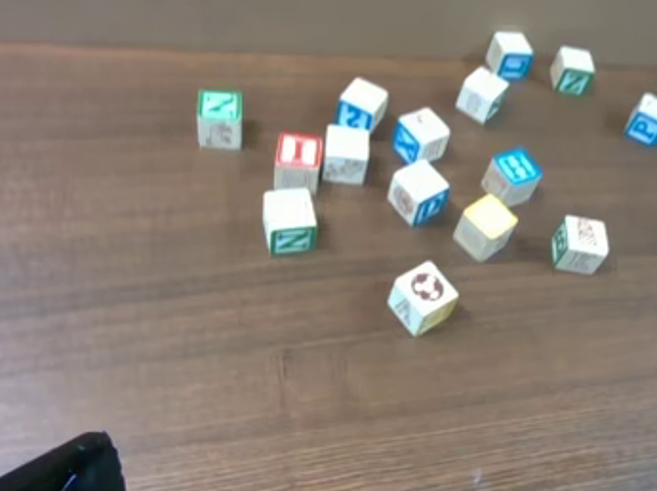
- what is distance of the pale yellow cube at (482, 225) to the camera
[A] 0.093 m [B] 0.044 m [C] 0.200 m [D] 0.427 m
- D
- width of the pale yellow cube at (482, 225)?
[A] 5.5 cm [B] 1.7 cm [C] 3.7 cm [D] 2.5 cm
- C
